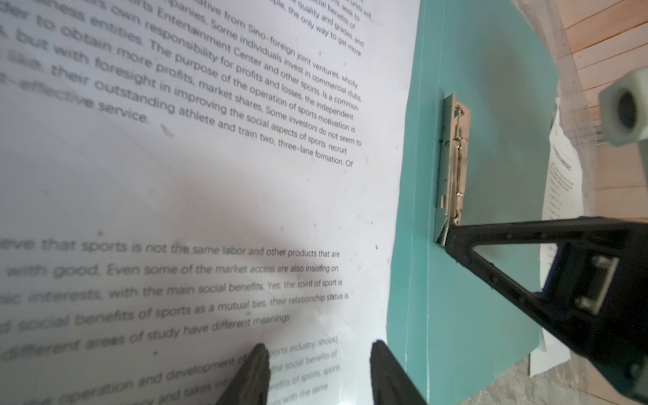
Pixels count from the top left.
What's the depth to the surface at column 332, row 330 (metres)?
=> 0.115 metres
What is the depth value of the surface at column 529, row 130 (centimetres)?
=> 29.6 centimetres
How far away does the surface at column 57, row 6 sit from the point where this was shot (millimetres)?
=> 68 millimetres
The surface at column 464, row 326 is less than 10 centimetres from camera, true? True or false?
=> False
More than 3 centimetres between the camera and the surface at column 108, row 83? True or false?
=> True
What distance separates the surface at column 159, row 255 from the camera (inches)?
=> 3.0 inches
